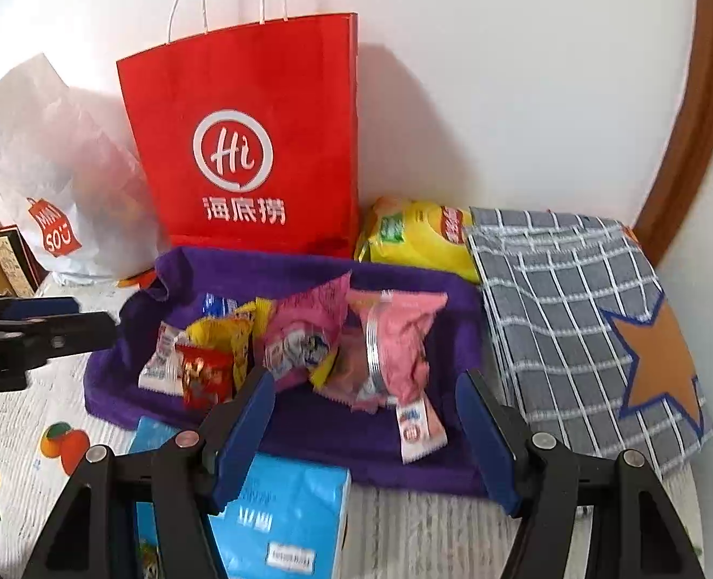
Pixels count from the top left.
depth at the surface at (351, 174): 28.7 cm
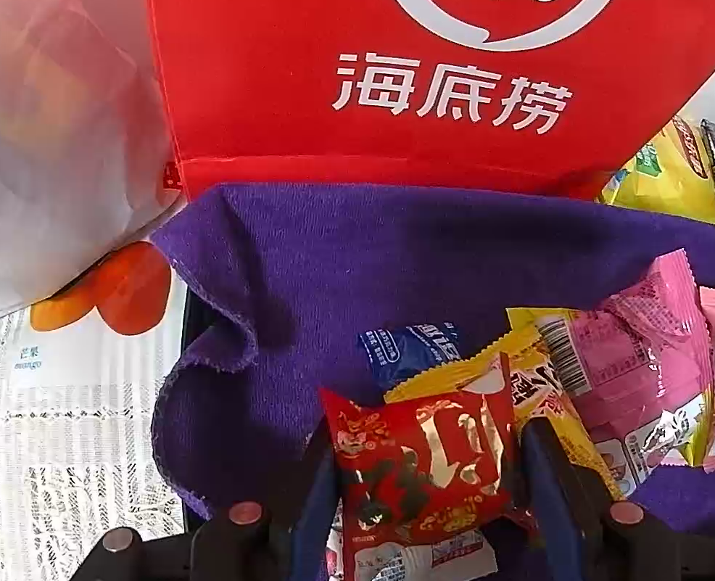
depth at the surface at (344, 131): 17.3 cm
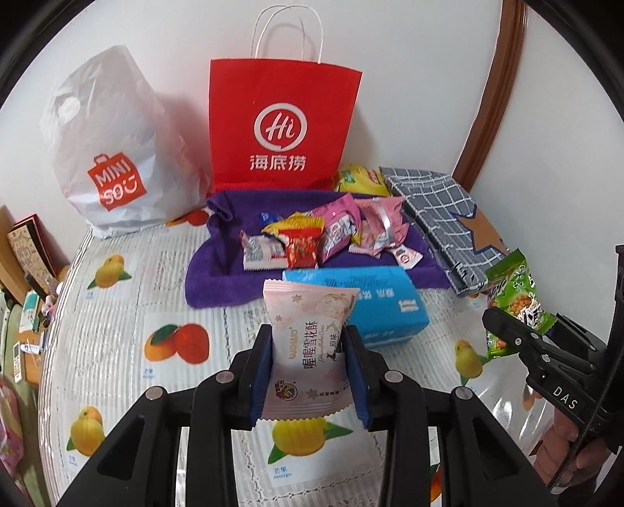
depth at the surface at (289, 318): 11.2 cm
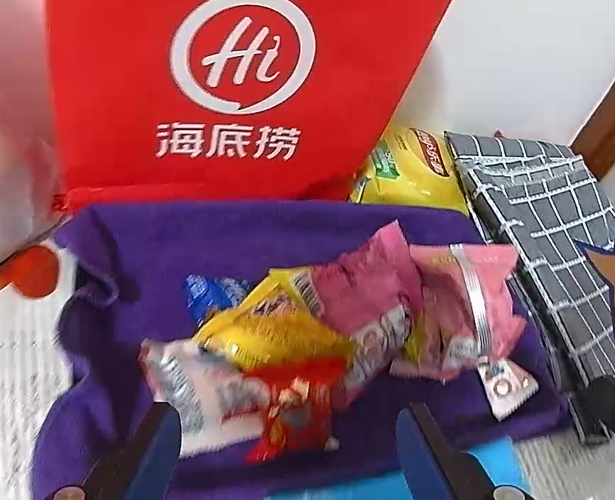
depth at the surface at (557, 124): 54.9 cm
